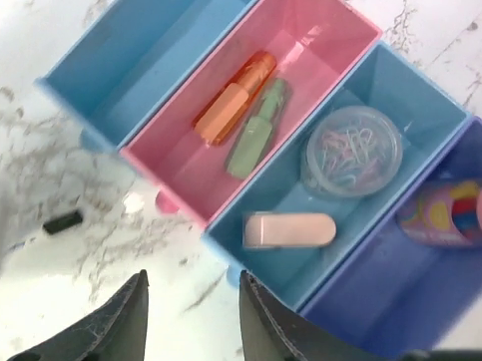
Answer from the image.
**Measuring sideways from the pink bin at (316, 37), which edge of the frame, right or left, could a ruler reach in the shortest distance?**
Right.

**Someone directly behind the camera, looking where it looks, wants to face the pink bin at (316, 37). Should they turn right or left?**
Right.

